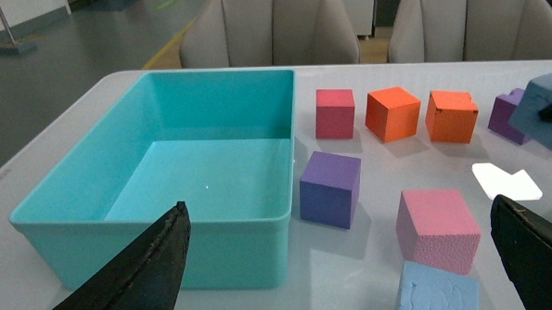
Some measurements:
Prompt: How far does the camera sit from the blue block near (438, 301), in inches? Return JSON.
Response: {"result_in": 10.8}

Prompt: For alignment with the blue block near (438, 301), how much vertical motion in the tool frame does the gripper need, in inches? Return JSON. Count up as positive.
Response: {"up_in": -7.3}

Prompt: Please report the left/right offset of the blue block near (438, 301) from the gripper. In inches, please. Return JSON. Use signs: + is right.
Response: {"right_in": 3.8}

